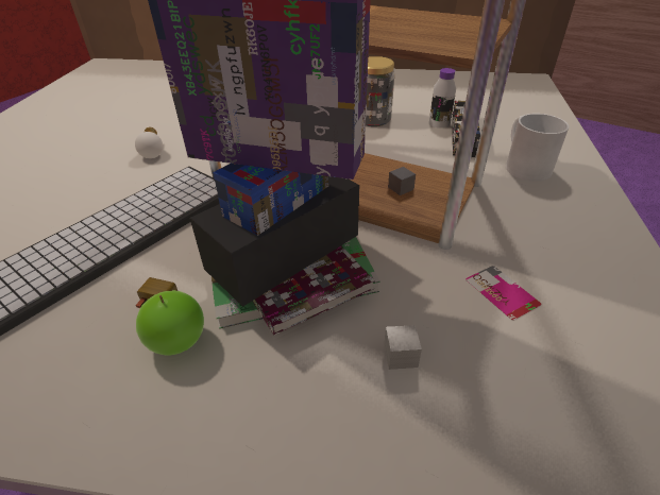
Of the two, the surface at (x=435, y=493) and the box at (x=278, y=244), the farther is the box at (x=278, y=244).
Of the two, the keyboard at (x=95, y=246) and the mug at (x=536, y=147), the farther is the mug.
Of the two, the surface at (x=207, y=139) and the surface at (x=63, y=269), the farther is the surface at (x=63, y=269).
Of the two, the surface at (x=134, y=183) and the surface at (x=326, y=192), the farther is the surface at (x=134, y=183).
